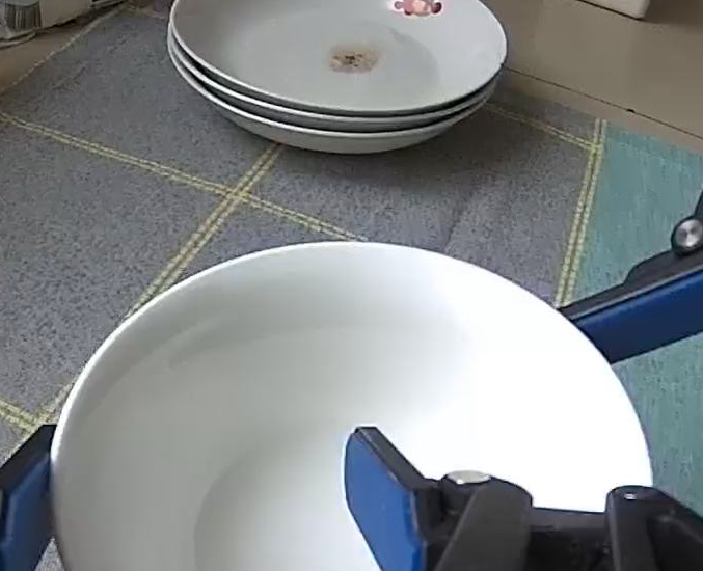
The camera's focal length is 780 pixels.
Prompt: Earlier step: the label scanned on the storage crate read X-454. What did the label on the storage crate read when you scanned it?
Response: It read X-454.

Prompt: Which is further into the scene, the surface at (242, 319) or the surface at (308, 183)?
Response: surface at (308, 183)

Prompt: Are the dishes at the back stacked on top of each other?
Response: Yes, they are stacked.

Prompt: Can you estimate how far the surface at (589, 526) is from the white bowl at (326, 392)? In cm, please. Just the number.
Response: 8.7

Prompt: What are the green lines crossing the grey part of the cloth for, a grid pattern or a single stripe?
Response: The lines crossing the grey part are yellow rather than green, and they form a grid pattern.

Prompt: For the surface at (481, 160) and the white bowl at (326, 392), whose distance to the camera is larger?
Response: surface at (481, 160)

Prompt: Work out how far the surface at (195, 326) is from the camera's viewpoint. In cm, please. Just the number.
Response: 15.8

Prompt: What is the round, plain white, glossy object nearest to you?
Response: It is a white bowl.

